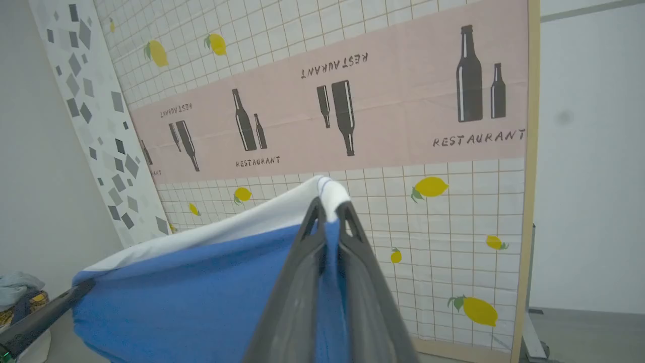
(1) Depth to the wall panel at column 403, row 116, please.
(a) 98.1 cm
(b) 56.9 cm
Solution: (b) 56.9 cm
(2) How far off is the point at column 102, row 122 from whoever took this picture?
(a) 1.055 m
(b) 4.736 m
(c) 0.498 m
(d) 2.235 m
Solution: (a) 1.055 m
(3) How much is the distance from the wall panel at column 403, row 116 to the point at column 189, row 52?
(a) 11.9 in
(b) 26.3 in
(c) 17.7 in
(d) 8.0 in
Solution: (b) 26.3 in
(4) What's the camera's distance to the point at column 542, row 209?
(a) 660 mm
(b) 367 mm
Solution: (a) 660 mm
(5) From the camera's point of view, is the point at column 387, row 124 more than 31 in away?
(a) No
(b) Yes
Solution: (a) No
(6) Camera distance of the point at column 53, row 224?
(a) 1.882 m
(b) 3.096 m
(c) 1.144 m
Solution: (c) 1.144 m
